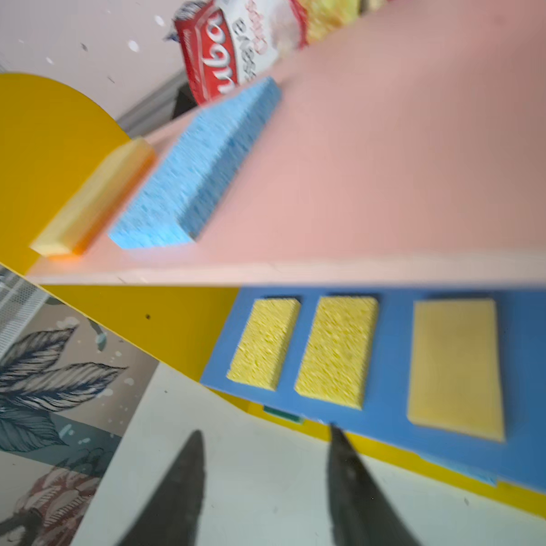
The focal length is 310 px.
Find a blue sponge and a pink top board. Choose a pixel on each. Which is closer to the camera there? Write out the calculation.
Blue sponge: pixel (169, 211), depth ~ 15.8 cm
Pink top board: pixel (481, 141), depth ~ 9.1 cm
Compare the depths: 9.1 < 15.8
Answer: pink top board
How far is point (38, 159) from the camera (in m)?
0.32
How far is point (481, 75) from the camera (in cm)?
10.7
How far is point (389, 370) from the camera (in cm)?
32.7
